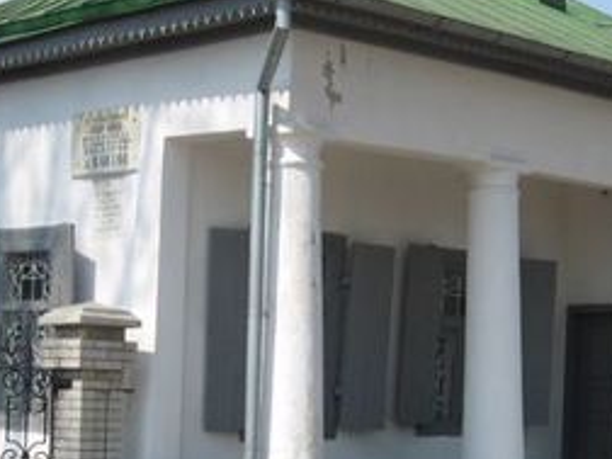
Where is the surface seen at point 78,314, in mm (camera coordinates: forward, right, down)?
(12048, -1654, 620)

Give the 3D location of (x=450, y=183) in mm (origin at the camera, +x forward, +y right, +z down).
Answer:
(15244, 1351, -432)

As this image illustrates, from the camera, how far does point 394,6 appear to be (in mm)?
11636

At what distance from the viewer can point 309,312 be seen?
1167cm

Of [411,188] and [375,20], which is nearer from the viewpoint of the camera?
[375,20]

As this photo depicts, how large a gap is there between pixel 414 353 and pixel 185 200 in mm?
2860

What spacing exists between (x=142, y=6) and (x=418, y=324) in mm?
4051

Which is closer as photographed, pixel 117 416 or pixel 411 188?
pixel 117 416

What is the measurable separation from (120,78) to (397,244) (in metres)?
3.03

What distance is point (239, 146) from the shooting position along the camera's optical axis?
13.0m

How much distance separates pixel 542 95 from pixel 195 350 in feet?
12.2

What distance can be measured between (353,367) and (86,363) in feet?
8.90

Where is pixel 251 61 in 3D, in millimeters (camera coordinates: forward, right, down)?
(12023, -399, -1229)

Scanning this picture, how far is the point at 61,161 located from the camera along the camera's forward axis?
1363cm

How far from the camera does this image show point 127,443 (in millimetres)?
12578

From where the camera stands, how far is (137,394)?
12517mm

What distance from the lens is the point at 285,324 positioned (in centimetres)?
1167

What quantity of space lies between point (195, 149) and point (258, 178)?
4.34 ft

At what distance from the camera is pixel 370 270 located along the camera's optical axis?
14134 millimetres

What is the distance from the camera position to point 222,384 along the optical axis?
1269cm
